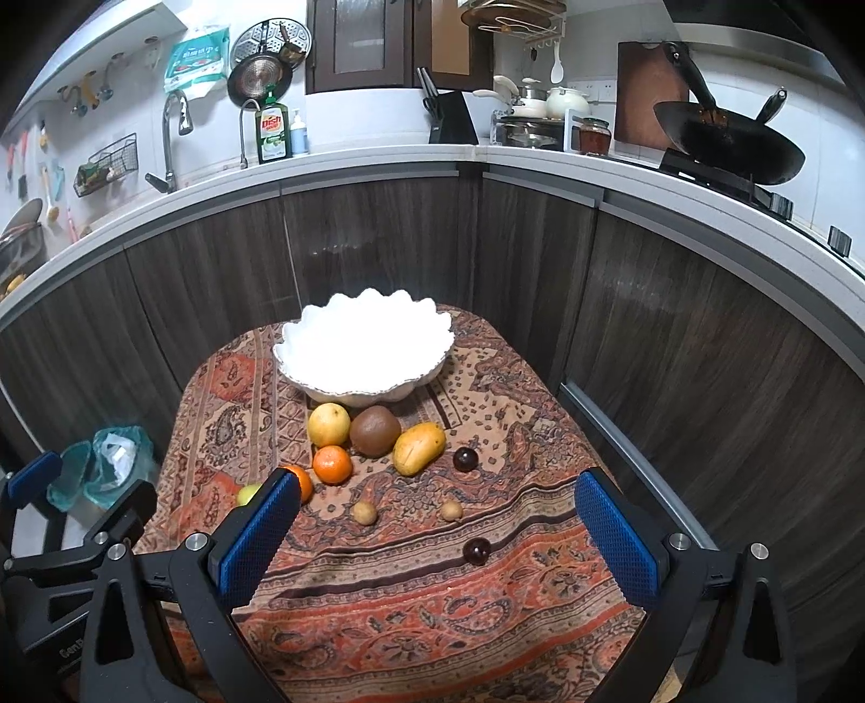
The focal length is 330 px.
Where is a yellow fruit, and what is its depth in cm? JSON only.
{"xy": [328, 423], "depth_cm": 37.7}
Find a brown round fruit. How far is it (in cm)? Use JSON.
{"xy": [373, 433], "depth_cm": 38.4}
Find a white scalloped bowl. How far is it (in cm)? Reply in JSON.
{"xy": [365, 350], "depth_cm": 56.5}
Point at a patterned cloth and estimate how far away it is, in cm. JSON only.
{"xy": [358, 614], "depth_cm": 24.7}
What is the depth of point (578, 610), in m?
0.22
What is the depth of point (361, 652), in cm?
21.9
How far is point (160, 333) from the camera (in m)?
0.60
